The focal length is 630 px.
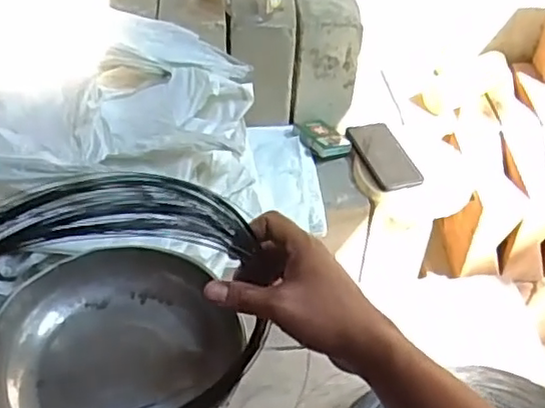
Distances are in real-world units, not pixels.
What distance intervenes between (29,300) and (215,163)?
0.34 metres

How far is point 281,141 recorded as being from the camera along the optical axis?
1.06 metres

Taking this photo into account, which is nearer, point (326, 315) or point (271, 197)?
point (326, 315)

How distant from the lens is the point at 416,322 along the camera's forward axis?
1084 mm

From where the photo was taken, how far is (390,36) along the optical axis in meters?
1.26

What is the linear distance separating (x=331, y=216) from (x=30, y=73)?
49.1 cm

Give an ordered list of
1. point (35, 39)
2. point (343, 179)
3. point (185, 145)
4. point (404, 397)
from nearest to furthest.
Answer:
1. point (404, 397)
2. point (185, 145)
3. point (35, 39)
4. point (343, 179)

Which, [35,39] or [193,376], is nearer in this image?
[193,376]

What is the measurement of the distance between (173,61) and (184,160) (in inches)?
6.61

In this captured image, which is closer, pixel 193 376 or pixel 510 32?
pixel 193 376

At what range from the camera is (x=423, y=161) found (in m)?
1.05

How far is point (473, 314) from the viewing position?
3.411 feet

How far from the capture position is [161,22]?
96.5 cm

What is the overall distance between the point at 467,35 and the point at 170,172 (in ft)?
2.39

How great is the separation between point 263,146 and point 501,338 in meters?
0.50

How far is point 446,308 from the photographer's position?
41.91 inches

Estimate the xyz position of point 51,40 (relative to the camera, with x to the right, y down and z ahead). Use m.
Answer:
(-0.324, -0.240, 0.943)

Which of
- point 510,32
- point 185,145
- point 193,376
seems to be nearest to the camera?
point 193,376

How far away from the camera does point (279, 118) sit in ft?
3.65

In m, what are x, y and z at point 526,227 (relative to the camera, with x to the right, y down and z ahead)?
(0.430, 0.040, 1.059)

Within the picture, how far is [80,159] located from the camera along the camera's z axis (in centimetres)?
84.9

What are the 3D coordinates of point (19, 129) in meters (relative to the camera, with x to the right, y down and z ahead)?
(-0.338, -0.100, 0.861)

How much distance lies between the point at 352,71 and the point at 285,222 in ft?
1.99
